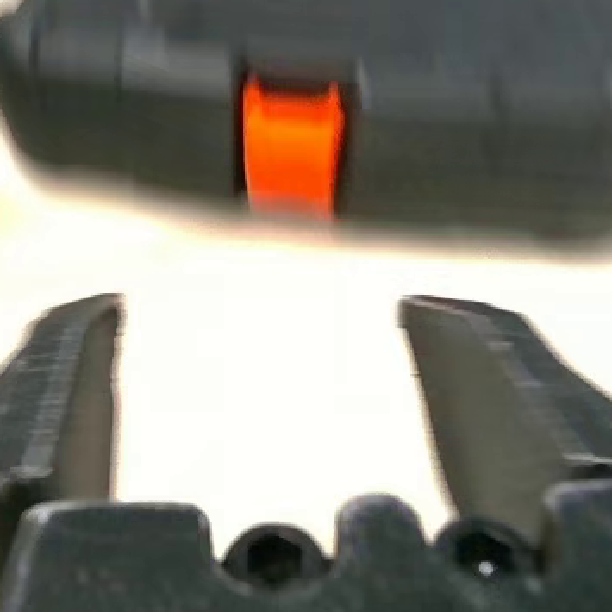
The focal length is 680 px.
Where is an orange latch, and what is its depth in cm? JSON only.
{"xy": [290, 128], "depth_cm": 19.7}
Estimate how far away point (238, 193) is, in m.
0.22
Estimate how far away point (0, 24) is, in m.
0.22
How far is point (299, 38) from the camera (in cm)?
20.0
